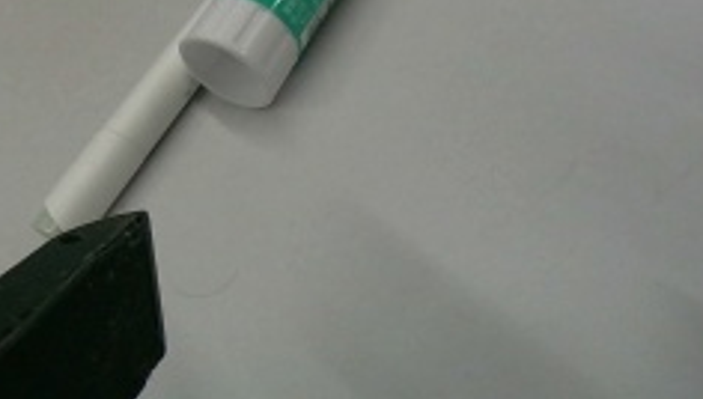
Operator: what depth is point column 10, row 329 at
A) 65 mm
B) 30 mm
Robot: A
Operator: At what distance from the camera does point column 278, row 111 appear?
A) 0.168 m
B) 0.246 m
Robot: A
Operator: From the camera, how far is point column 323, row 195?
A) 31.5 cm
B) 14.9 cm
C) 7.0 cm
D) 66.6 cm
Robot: B
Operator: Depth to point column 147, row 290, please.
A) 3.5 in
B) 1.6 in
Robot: A
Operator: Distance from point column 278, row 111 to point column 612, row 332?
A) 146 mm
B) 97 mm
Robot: B
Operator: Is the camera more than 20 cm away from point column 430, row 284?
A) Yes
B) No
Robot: B
